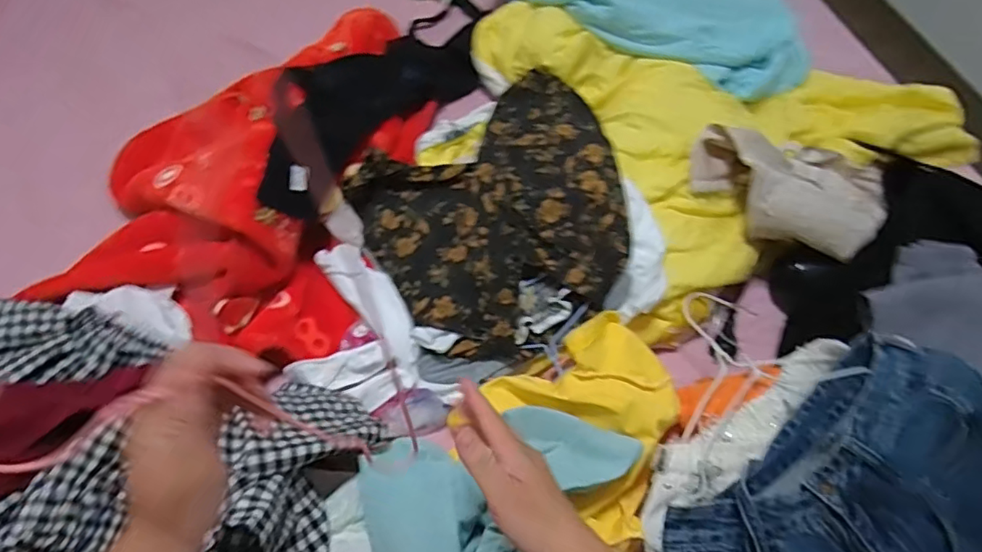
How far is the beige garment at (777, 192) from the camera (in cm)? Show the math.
Edges: (690, 167), (884, 222)
Actual size ~ 26.1 cm
Apparent size = sqrt((884 - 690)**2 + (222 - 167)**2) = 202 px
Focal length ~ 580 px
Distance = focal length * actual size / apparent size = 580 * 26.1 / 202 = 74.9 cm
